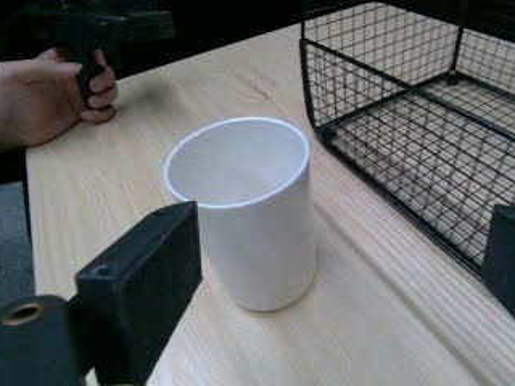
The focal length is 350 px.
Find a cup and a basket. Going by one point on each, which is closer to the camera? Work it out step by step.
Cup: at (237, 166), depth ≈ 22.0 cm
Basket: at (477, 98), depth ≈ 37.9 cm
Comparison: 22.0 < 37.9
Closer to the camera: cup
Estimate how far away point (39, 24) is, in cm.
32.7
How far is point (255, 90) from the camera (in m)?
0.440
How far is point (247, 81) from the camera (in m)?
0.462
